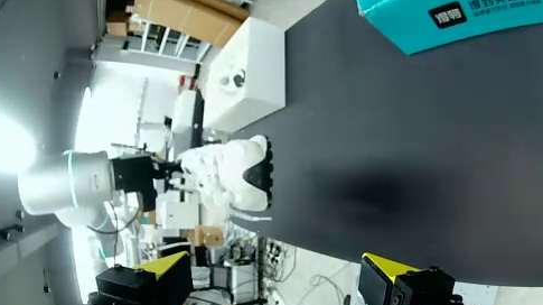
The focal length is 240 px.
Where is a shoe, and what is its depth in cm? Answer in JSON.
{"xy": [232, 173], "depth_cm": 27.6}
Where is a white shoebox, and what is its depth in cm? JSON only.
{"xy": [246, 74], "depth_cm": 62.8}
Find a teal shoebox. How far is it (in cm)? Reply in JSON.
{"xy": [418, 21], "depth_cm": 26.7}
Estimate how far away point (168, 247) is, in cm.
410.8
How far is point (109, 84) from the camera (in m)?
3.805
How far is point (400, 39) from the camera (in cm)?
33.0
